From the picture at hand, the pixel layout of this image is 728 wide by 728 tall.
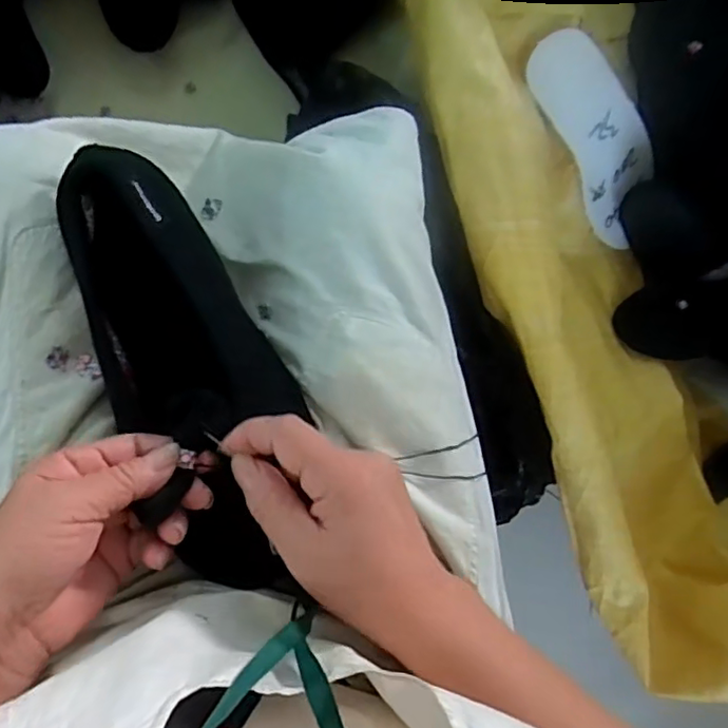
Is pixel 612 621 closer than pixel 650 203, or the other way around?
pixel 612 621

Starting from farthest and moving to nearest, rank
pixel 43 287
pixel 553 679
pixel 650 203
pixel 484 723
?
1. pixel 650 203
2. pixel 43 287
3. pixel 553 679
4. pixel 484 723

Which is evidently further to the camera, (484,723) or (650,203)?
(650,203)

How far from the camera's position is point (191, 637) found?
0.278 m

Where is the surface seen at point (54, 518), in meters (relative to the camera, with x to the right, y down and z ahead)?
(-0.140, 0.070, 0.286)

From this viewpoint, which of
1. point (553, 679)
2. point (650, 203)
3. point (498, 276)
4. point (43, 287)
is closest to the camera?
point (553, 679)

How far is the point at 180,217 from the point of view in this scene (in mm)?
360

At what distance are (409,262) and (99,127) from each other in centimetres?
21.9

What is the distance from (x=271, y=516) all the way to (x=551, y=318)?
38.1cm

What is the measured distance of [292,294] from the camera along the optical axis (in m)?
0.387

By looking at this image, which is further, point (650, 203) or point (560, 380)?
point (650, 203)

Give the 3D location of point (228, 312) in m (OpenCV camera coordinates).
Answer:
(-0.077, -0.029, 0.362)

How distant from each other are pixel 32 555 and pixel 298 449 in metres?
0.125

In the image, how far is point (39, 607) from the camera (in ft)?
0.939

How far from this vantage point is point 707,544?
0.720 meters

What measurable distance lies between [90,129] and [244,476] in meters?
0.251

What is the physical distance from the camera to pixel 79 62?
0.773 metres

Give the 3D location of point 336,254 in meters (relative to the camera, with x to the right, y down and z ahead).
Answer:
(-0.017, -0.065, 0.378)

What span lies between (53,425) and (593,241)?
2.147 ft

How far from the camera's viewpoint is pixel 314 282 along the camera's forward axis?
38.0 cm

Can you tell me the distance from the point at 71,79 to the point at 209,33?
0.182 metres

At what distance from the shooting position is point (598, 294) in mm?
769

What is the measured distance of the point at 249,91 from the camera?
84.1 cm
